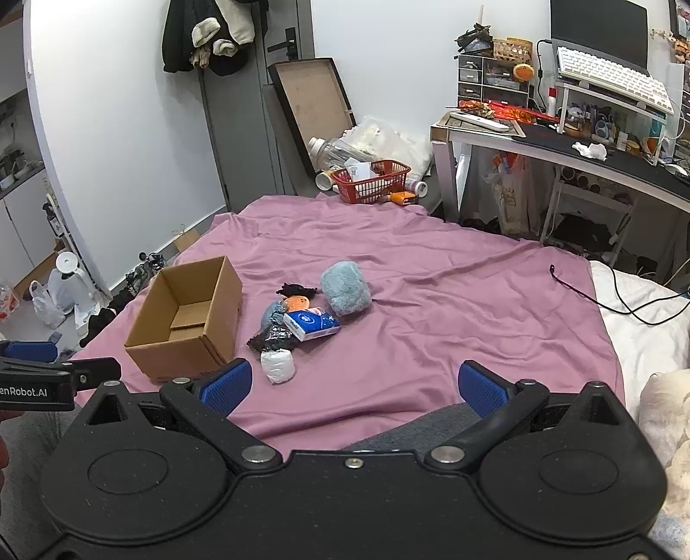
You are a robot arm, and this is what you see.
Depth to the spot at (477,88), please.
A. 11 cm B. 78 cm C. 40 cm D. 21 cm
=> B.
Depth to the spot at (506,115), please.
A. 74 cm B. 45 cm
=> A.
Depth to the spot at (281,75), please.
A. 85 cm B. 46 cm
=> A.
Depth to the spot at (200,194), please.
A. 168 cm B. 115 cm
=> A.
Depth to the spot at (120,320), please.
A. 269 cm B. 123 cm C. 26 cm D. 56 cm
=> D.
Depth to the spot at (375,124), please.
A. 114 cm B. 301 cm C. 185 cm
=> A.
What is the true 3D distance from the spot at (281,75) to the spot at (343,329)?
A. 44 cm B. 162 cm C. 84 cm D. 23 cm
=> C.
How far would I have to move to get from the spot at (477,88) to the spot at (200,194) in a straight line?
A. 155 cm B. 86 cm
=> A.
